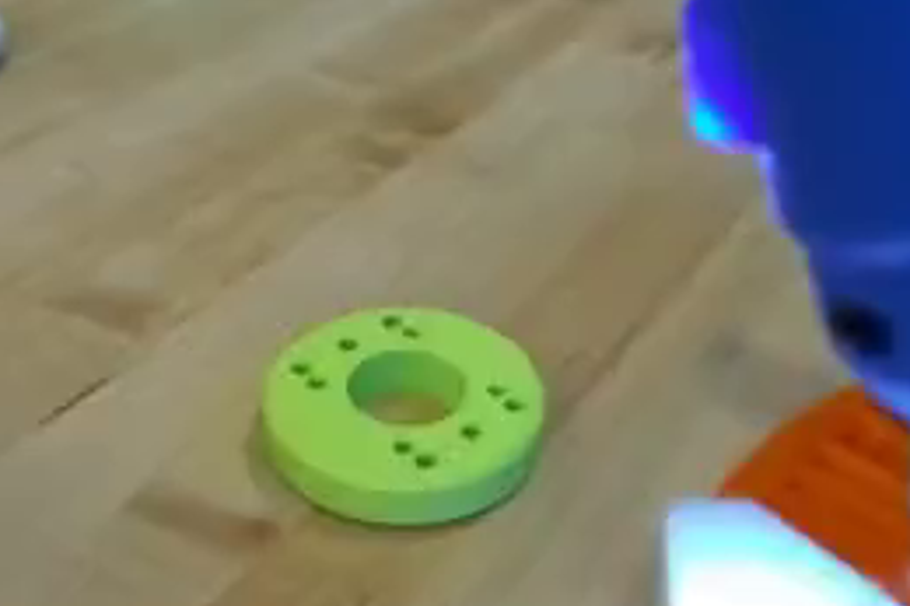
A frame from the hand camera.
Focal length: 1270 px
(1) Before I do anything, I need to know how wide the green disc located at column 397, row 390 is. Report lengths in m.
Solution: Approx. 0.09 meters.
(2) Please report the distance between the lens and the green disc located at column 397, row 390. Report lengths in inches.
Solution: Approx. 17 inches.
